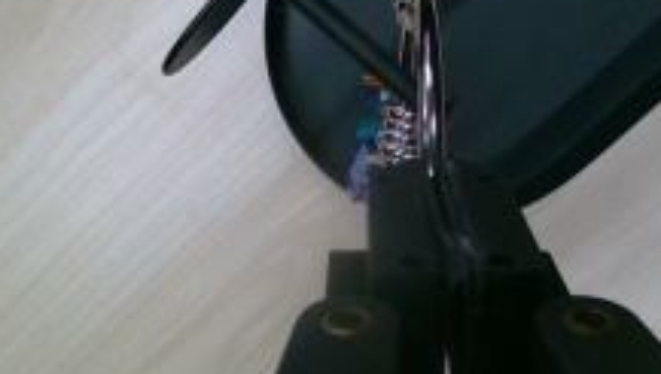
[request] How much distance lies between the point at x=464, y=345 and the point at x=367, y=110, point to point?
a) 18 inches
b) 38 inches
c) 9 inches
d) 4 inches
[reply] c) 9 inches
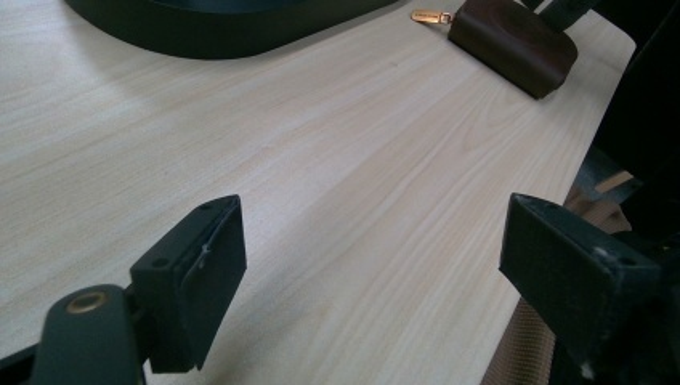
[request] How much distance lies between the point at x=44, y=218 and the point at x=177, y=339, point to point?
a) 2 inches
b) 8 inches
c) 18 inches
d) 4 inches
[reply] d) 4 inches
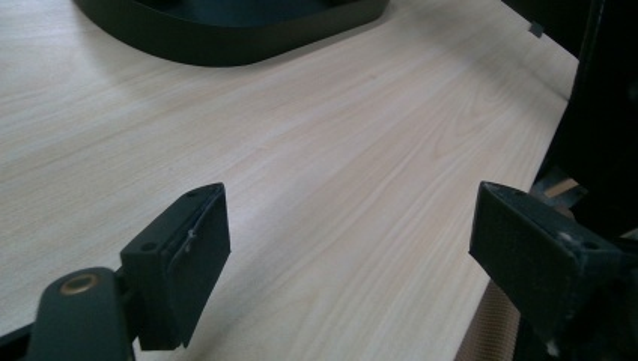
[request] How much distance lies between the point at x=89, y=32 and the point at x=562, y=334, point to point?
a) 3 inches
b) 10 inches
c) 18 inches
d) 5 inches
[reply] b) 10 inches
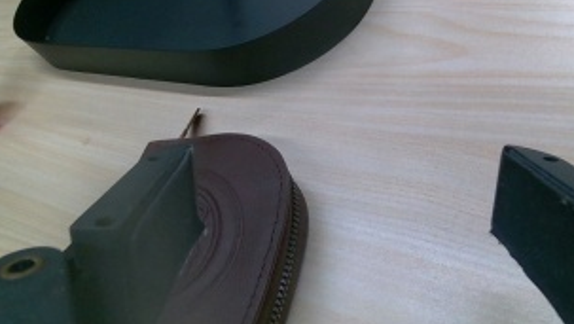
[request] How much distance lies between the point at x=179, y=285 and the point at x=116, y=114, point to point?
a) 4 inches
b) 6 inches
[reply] b) 6 inches
